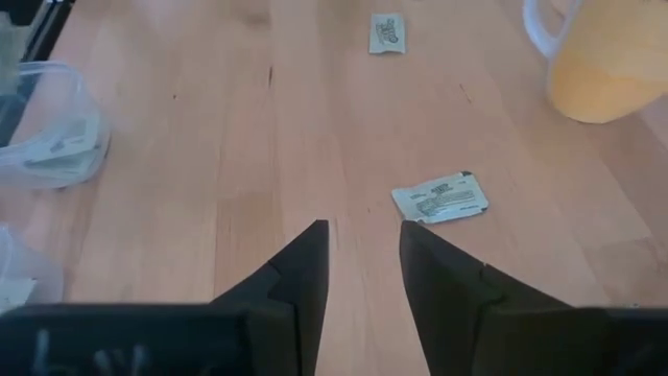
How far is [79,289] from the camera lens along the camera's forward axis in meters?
0.210

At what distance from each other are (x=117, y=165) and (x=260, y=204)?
12.4cm

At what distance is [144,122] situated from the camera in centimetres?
28.6

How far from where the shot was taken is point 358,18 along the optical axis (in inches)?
13.68

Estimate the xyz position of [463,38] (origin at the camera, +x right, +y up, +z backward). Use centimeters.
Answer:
(12.4, 14.3, -32.2)

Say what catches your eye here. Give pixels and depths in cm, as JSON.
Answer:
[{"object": "packet", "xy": [440, 198], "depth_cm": 23.1}]

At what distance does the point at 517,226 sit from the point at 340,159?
128 mm

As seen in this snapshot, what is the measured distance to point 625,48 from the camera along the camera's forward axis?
0.660 feet

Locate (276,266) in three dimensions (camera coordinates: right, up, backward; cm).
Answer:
(-1.3, -1.7, -7.4)

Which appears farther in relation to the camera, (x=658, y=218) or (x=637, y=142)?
(x=637, y=142)

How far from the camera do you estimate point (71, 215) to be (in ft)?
0.787

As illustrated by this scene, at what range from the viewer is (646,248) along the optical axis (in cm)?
20.6

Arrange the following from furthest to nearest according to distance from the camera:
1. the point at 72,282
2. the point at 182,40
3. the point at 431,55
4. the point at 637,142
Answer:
the point at 182,40 > the point at 431,55 > the point at 637,142 > the point at 72,282

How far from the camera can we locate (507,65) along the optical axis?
299 mm

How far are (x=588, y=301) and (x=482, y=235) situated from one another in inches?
2.58

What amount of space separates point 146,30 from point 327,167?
10.73 inches

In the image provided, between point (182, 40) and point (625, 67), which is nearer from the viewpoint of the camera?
point (625, 67)

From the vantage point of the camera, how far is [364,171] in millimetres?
247
